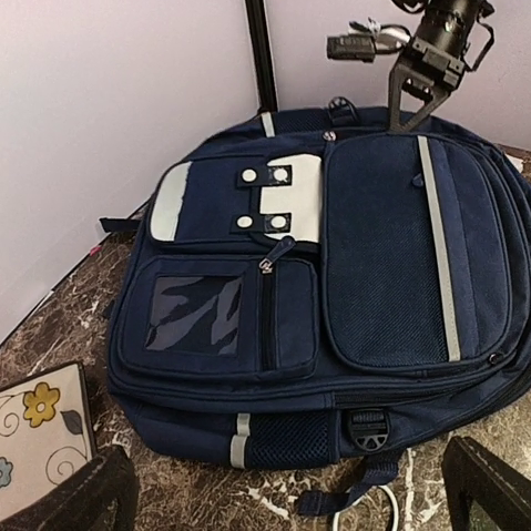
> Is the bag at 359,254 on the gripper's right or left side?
right
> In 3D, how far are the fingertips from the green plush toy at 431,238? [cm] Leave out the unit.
No green plush toy visible.
